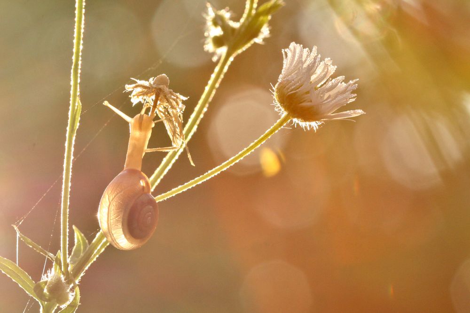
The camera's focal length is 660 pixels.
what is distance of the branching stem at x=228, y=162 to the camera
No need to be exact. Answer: About 11 cm
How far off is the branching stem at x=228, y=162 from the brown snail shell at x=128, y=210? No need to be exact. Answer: About 2 cm
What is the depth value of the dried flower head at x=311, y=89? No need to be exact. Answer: About 12 cm
